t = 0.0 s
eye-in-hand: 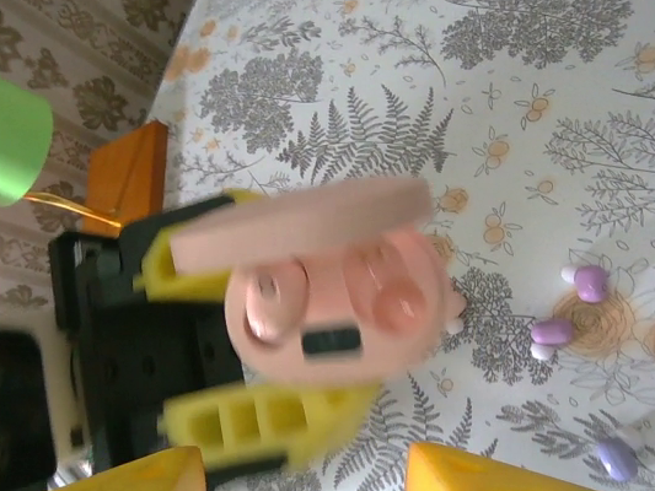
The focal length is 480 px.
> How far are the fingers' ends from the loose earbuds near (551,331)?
23 cm.
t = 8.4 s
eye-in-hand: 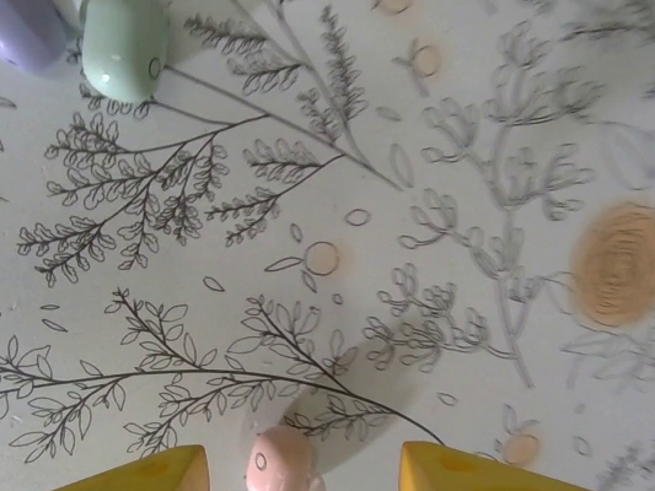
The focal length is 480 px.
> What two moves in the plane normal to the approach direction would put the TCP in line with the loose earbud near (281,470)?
Left 1 cm / down 2 cm.
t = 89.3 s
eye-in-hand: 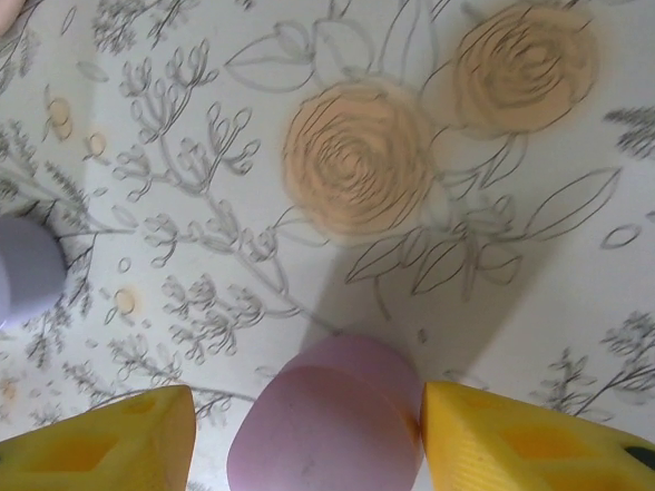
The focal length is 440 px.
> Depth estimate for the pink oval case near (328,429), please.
9 cm.
